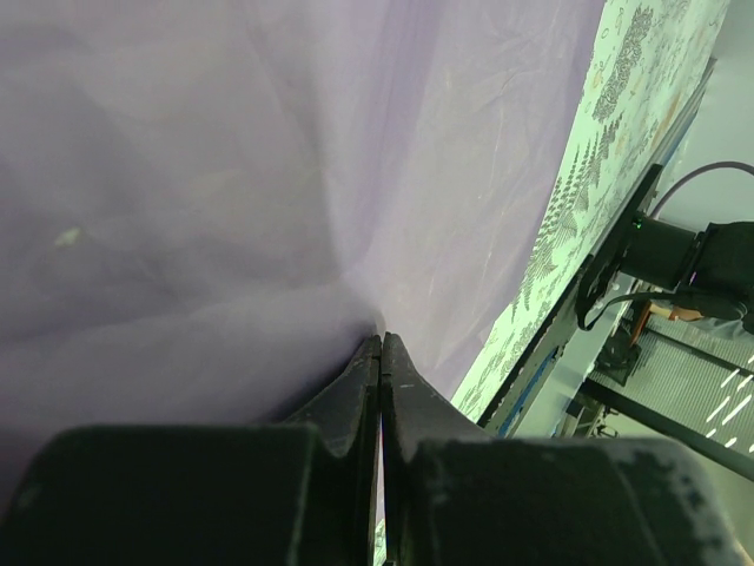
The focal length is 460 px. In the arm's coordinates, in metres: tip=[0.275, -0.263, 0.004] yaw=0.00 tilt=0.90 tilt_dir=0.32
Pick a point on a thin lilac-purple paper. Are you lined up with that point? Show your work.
Thin lilac-purple paper: pixel (250, 185)
Where the gripper would land if lowered vertically: (374, 343)
Error right in the image: about -0.038 m
Error up in the image: about 0.068 m
Image right, in the arm's axes = (cos(yaw), sin(yaw)) = (cos(0.00), sin(0.00)) = (1.000, 0.000)
Image up, in the arm's axes = (-sin(yaw), cos(yaw)) = (0.000, 1.000)
Move = error right * image right + error up * image up = -0.038 * (1.000, 0.000) + 0.068 * (0.000, 1.000) = (-0.038, 0.068) m
Target = tip + move = (0.275, -0.263) + (-0.038, 0.068) = (0.237, -0.195) m
Distance to move = sqrt((-0.038)^2 + 0.068^2) = 0.078 m
Lined up (within 0.02 m)? 0.078 >= 0.02, so no
